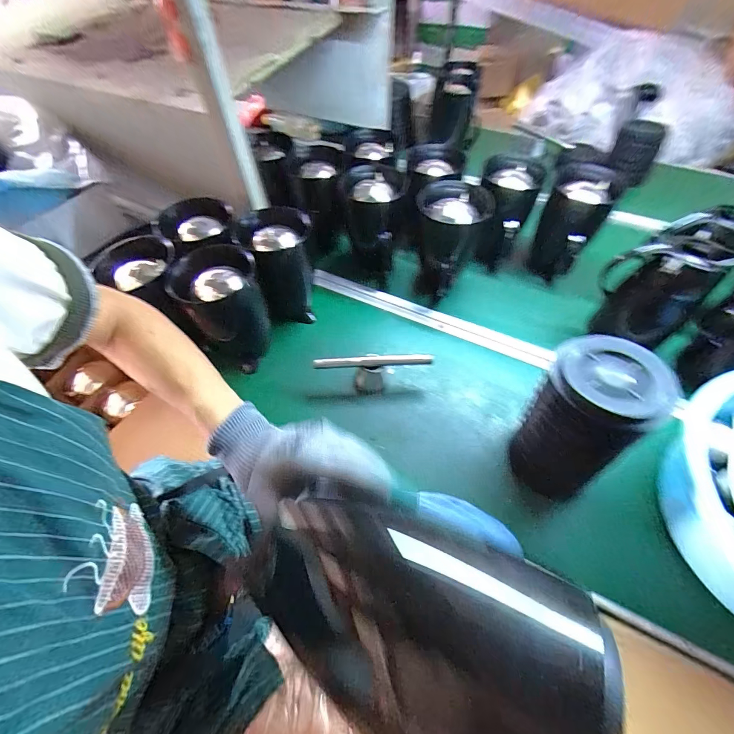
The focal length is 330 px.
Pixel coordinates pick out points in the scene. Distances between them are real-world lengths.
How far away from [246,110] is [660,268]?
737 mm

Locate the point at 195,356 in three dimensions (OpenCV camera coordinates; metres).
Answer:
(-0.181, -0.011, 0.353)

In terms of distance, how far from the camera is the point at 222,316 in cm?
55.9

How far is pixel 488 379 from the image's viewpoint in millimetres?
616

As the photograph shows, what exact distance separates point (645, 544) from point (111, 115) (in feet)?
4.06

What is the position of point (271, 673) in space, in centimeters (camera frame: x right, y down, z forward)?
(-9.3, 30.0, 32.7)

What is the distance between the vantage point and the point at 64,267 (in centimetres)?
26.2

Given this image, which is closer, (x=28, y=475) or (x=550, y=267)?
(x=28, y=475)

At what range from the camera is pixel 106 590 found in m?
0.24

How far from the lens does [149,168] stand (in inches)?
30.09

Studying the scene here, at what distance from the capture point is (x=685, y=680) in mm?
378

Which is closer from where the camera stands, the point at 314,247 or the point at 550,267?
the point at 550,267

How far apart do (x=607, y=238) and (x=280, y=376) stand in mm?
696

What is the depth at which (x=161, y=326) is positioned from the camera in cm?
35.1

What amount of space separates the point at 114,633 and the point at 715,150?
6.636 ft

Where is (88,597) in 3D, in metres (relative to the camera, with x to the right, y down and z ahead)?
(-0.186, 0.154, 0.223)

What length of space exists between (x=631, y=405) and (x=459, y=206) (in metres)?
0.47

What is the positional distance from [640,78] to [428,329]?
1.74 meters

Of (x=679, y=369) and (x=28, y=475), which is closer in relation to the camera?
(x=28, y=475)

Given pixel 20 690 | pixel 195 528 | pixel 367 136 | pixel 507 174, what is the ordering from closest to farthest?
pixel 20 690
pixel 195 528
pixel 507 174
pixel 367 136

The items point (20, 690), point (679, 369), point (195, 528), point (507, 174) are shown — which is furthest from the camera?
point (507, 174)

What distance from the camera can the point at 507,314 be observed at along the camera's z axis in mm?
728

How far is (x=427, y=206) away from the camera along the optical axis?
0.64 meters
